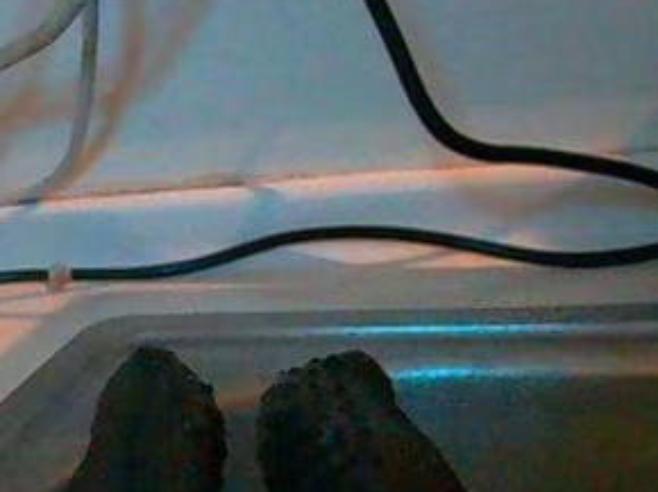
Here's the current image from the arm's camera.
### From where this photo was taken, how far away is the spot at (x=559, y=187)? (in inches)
14.6 inches.

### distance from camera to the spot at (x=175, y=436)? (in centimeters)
8.2 centimeters.

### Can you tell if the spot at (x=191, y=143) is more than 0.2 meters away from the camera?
Yes.

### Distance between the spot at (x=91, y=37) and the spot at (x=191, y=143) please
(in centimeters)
6.3 centimeters.

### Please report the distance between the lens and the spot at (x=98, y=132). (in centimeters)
40.7 centimeters.

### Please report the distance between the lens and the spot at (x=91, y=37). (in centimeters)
38.1 centimeters.

